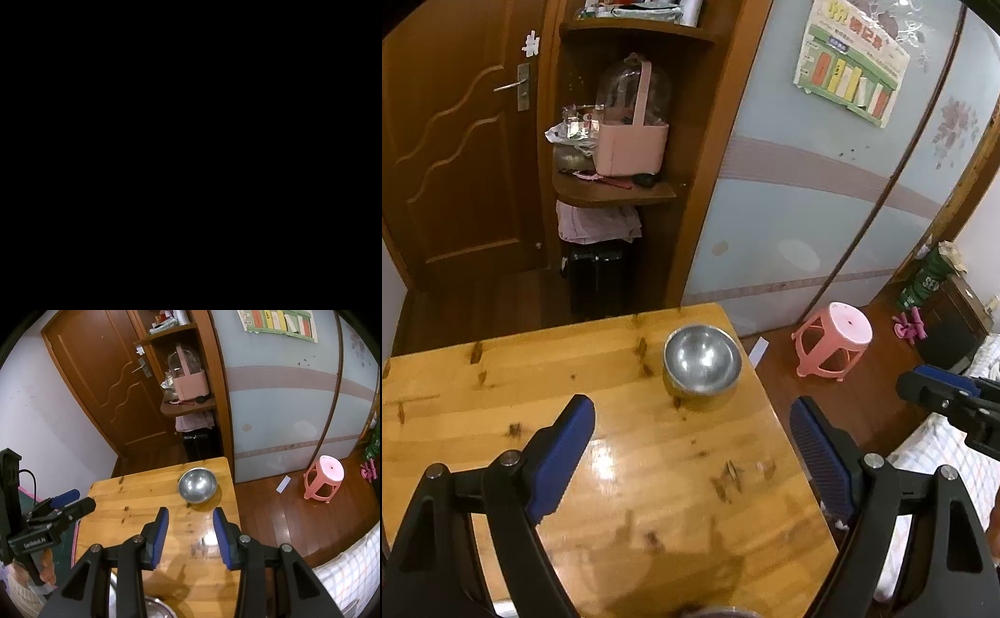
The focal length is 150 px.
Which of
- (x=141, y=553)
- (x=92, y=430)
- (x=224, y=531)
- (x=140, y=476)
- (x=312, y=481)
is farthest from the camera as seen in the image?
(x=92, y=430)

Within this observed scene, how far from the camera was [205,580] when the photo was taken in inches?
11.56

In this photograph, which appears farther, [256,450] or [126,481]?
[256,450]

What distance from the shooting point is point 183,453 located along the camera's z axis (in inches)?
60.67

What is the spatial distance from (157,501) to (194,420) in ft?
2.383

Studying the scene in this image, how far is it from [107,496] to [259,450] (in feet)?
2.949

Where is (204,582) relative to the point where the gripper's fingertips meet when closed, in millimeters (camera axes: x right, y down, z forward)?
(35, 242, 162)

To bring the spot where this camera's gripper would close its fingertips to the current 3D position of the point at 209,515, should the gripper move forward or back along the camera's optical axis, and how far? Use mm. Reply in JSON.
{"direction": "forward", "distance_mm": 271}

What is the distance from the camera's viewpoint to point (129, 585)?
0.044 m

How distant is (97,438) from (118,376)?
2.413ft

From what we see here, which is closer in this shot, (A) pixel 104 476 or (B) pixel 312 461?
(B) pixel 312 461

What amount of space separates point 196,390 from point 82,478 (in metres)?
1.226

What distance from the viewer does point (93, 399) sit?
106.7cm

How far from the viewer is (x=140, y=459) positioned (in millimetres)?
1671

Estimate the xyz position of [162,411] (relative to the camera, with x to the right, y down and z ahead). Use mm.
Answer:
(-155, -342, 746)

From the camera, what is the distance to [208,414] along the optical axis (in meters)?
0.994

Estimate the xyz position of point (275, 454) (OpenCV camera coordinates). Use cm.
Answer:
(60.3, -13.1, 89.4)

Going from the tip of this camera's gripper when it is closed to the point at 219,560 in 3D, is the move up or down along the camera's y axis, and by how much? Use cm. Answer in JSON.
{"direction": "down", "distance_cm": 18.7}

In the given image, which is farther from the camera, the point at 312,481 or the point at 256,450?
the point at 312,481

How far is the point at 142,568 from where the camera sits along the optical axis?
0.203ft

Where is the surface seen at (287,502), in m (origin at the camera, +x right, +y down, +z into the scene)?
(0.772, 0.237, 0.949)

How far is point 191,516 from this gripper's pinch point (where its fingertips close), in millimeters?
297

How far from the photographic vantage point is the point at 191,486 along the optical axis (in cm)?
43.0

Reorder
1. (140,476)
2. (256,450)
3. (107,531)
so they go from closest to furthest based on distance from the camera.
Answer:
(107,531)
(140,476)
(256,450)

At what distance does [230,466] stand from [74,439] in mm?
1391

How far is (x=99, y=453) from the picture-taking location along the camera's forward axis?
54.06 inches

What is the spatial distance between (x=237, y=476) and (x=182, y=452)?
701 millimetres
